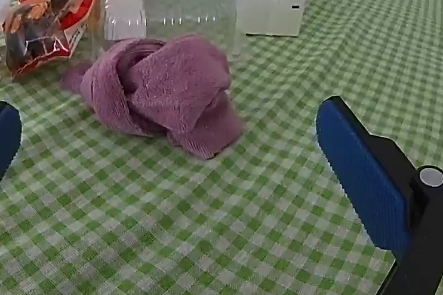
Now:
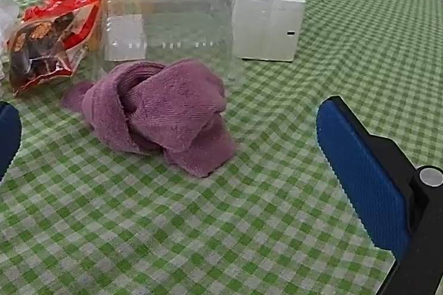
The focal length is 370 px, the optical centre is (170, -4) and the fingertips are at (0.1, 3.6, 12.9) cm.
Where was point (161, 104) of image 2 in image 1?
[162, 83]
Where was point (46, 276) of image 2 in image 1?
[48, 268]
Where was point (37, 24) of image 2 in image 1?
[34, 4]
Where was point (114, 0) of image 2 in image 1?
out of view
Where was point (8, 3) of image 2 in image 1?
out of view
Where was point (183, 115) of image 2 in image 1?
[186, 94]
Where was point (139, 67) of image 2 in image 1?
[138, 45]
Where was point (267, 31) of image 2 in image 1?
[271, 5]
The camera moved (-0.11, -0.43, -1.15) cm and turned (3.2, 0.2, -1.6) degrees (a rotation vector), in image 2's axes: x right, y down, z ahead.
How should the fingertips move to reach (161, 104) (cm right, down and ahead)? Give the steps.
Match in image 1: (162, 83)
Lens distortion: small
With the camera's turn undone = (162, 83) rotated by (-3.2, -0.2, 1.6) degrees = (158, 105)
Disparity in x = 158 − 161 = -3 px, too small to triangulate
Depth ≈ 22.1 cm
Right of the camera ≈ -0.6 cm
Down from the camera ≈ 6.6 cm
Offset = (right, down, depth) − fingertips = (-0.6, 6.6, 22.1) − (0.1, 3.6, 12.9) = (-0.7, 3.0, 9.2) cm
Between the fingers? no
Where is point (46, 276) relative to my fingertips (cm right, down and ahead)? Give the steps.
Match in image 1: (48, 268)
Lens distortion: too large to triangulate
Depth ≈ 14.5 cm
Right of the camera ≈ -6.5 cm
Down from the camera ≈ 14.8 cm
Offset = (right, down, depth) − fingertips = (-6.5, 14.8, 14.5) − (0.1, 3.6, 12.9) = (-6.6, 11.2, 1.6) cm
Between the fingers? no
